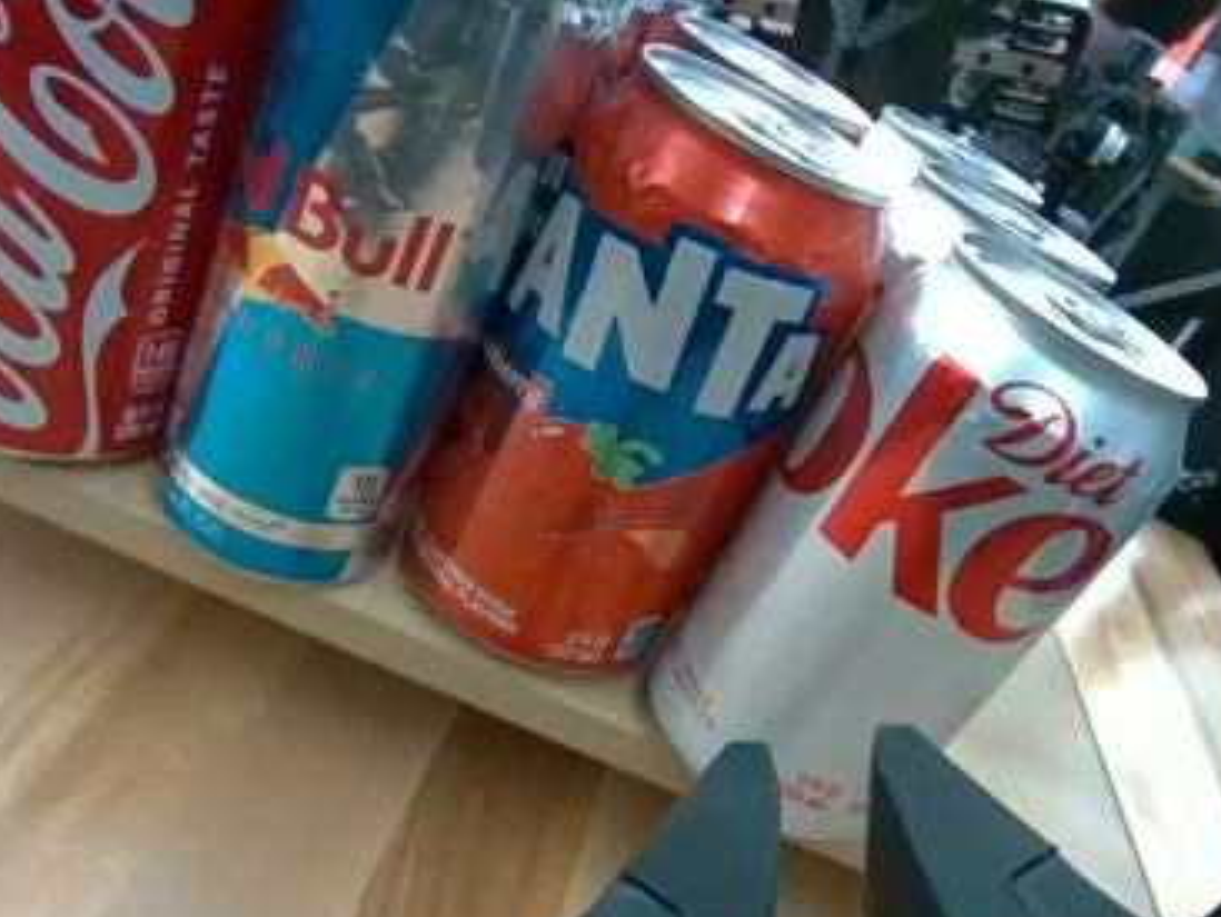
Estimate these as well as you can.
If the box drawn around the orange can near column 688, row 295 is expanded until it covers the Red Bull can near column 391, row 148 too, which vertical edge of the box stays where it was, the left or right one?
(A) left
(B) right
B
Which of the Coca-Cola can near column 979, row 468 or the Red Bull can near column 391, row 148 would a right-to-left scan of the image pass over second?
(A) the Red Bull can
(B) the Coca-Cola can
A
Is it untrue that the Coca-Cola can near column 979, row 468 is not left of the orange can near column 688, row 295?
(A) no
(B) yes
A
